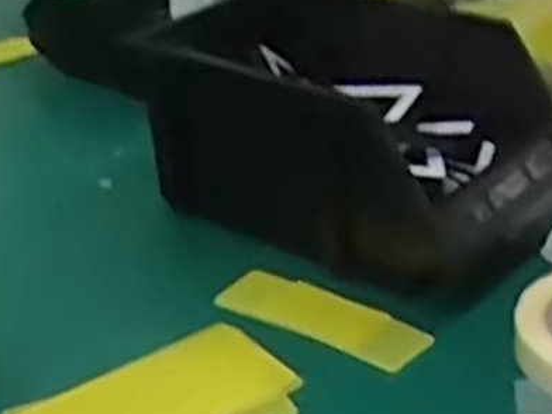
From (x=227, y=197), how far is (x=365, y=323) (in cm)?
12.7

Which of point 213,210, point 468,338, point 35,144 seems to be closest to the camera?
point 468,338

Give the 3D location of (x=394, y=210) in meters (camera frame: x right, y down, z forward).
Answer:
(0.064, 0.002, 0.577)

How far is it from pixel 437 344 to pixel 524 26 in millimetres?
537

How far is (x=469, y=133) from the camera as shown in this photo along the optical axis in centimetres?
68.0

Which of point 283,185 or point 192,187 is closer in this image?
point 283,185

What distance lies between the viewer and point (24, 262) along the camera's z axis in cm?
107.5

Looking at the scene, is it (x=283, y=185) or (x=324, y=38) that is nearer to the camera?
(x=283, y=185)

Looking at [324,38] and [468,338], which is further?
[324,38]

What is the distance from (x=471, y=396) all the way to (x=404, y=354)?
0.149 feet

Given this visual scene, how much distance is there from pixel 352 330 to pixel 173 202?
0.183m

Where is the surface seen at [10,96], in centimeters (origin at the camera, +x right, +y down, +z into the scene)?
(-24.6, -10.2, 99.3)

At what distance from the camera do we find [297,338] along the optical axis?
57.7cm

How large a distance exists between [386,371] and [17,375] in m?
0.704

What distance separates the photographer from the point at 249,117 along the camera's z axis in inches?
23.88

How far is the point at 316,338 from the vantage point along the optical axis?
58.4cm

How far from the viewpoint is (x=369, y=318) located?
0.587 meters

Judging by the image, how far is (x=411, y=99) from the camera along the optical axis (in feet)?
2.215

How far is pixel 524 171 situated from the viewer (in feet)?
2.035

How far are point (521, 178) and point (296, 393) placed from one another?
189 millimetres

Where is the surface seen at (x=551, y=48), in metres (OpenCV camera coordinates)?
(0.254, -0.146, 0.999)

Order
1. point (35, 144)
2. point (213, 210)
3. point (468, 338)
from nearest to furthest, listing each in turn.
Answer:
point (468, 338), point (213, 210), point (35, 144)

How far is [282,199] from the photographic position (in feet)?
2.057
